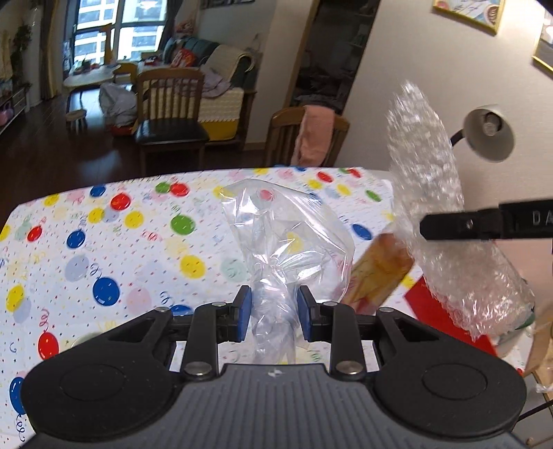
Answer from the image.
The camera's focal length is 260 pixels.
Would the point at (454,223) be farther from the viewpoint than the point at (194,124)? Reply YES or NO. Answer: NO
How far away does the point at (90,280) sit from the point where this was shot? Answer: I'd say 296 millimetres.
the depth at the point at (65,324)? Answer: It's 238 millimetres away.
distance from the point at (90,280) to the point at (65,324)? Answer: Straight line: 78 millimetres.
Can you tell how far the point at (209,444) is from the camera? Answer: 34 millimetres.
